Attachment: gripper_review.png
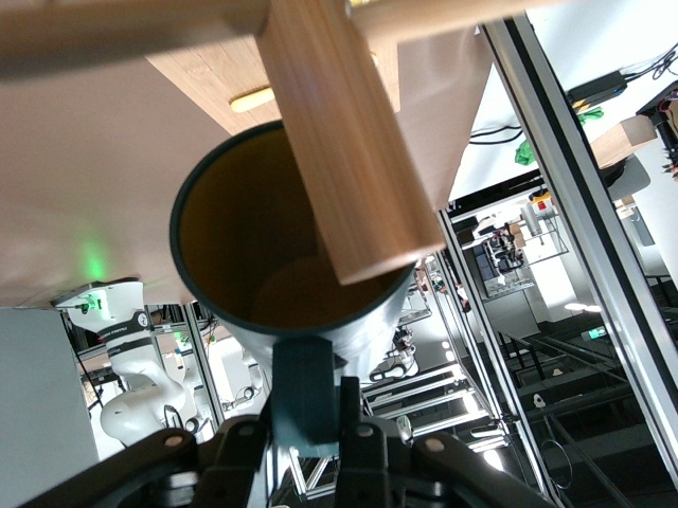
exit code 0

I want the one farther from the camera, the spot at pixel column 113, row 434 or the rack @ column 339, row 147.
spot at pixel column 113, row 434

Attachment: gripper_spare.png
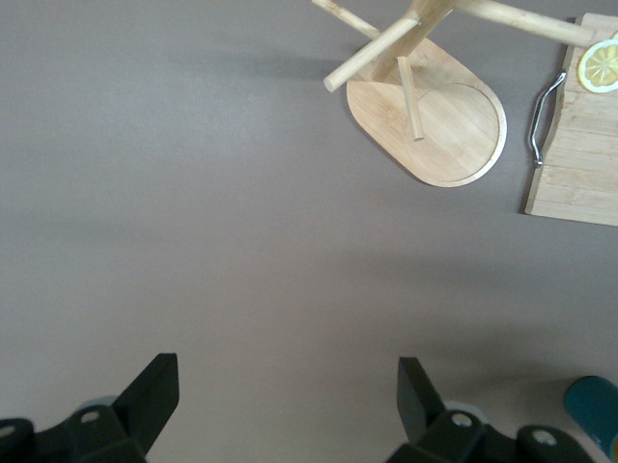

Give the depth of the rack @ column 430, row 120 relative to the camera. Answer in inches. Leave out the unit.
18.5

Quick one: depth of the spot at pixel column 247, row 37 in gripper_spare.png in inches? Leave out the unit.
18.2

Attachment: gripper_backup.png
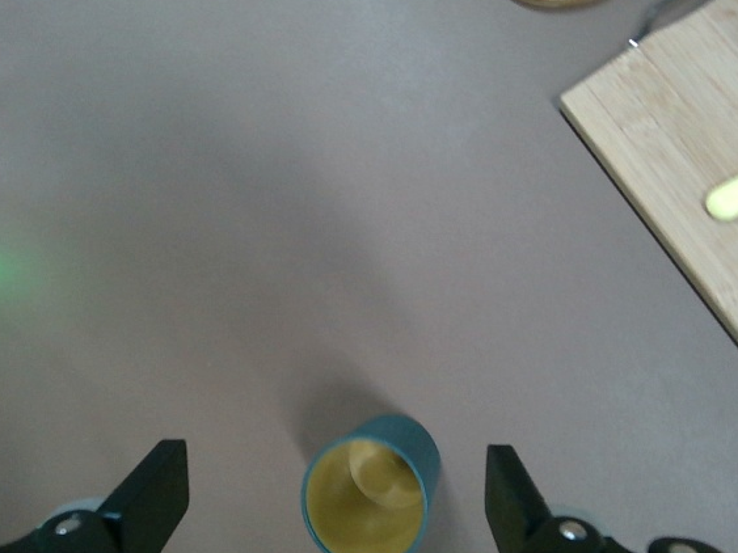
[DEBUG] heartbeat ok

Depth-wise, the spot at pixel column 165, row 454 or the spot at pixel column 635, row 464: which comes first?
spot at pixel column 165, row 454

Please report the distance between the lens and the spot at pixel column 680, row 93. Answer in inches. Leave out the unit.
14.3

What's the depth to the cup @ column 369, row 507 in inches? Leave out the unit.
14.6

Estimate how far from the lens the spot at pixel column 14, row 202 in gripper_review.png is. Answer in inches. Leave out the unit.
22.0

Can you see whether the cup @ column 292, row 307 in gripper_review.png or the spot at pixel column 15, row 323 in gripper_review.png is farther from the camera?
spot at pixel column 15, row 323 in gripper_review.png

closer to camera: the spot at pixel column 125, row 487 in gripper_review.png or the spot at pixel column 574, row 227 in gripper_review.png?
spot at pixel column 125, row 487 in gripper_review.png

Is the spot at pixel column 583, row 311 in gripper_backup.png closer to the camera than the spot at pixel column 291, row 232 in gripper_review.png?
no

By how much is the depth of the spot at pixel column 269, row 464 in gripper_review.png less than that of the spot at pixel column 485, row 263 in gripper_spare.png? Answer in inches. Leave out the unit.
15.8

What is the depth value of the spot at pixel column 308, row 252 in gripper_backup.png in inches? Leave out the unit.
17.2

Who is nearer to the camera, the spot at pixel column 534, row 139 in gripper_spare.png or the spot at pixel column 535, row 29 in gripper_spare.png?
spot at pixel column 535, row 29 in gripper_spare.png

